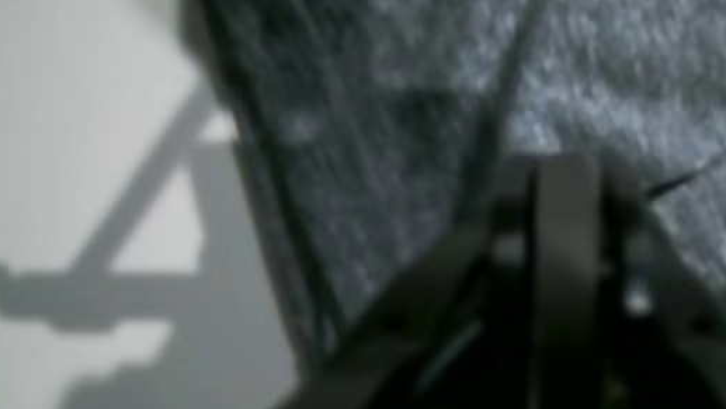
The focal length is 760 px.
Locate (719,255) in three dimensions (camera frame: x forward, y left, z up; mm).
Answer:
(172, -86, -12)

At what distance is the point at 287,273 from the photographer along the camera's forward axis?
20.6 cm

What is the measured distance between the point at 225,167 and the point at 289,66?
0.104ft

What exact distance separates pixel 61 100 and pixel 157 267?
0.05 meters

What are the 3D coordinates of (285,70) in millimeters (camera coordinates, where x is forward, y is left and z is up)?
(203, 17, 32)

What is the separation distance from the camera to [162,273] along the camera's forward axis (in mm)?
220

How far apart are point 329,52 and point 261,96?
2.0 cm

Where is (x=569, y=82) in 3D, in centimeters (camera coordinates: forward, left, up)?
(18.0, -4.9, 3.0)

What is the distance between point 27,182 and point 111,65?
38 mm

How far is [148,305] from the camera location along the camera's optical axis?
22.2cm

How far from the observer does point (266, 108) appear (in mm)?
204

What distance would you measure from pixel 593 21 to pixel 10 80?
149mm

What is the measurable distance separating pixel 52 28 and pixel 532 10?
4.79 inches

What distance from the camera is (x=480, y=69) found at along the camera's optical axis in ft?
0.61

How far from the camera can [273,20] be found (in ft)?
0.66

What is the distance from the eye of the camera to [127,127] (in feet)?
0.72

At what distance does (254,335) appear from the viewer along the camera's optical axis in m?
0.21

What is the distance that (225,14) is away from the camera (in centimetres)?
20.5
